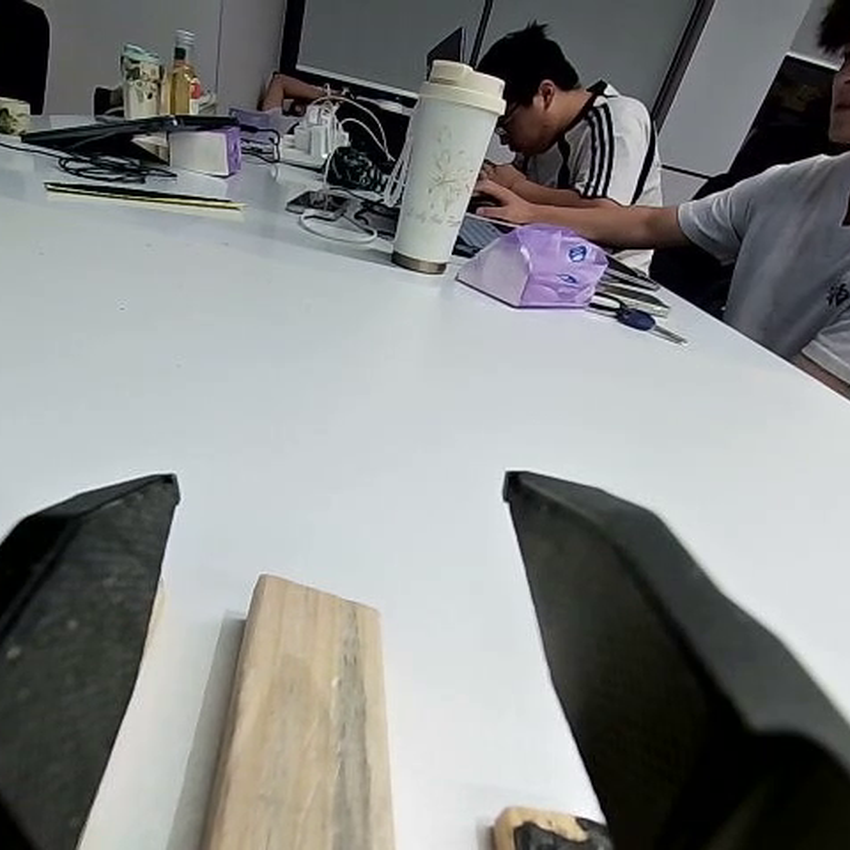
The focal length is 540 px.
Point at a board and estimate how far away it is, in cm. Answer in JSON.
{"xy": [301, 783], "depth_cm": 11.0}
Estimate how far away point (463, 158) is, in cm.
51.7
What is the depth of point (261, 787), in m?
0.107
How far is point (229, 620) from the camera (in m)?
0.154
